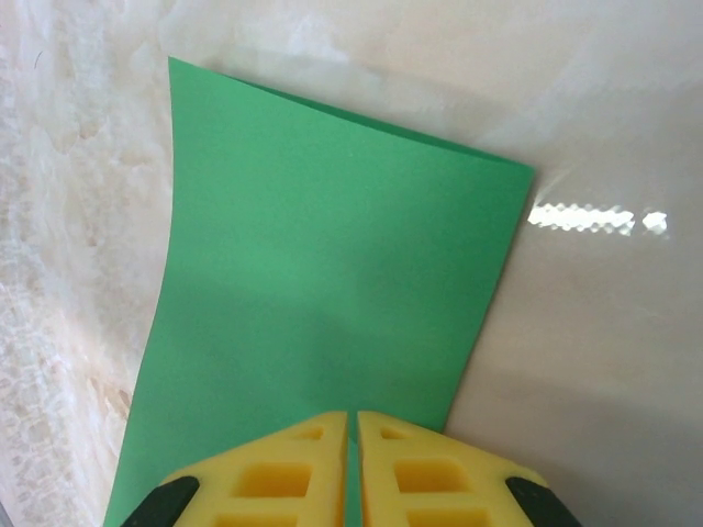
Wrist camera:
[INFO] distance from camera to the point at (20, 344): 29.7 centimeters
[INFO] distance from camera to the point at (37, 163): 20.8 centimeters
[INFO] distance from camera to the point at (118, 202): 15.6 centimeters
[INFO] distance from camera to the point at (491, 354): 7.3 centimeters
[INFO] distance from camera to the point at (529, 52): 6.1 centimeters
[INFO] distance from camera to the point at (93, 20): 14.5 centimeters
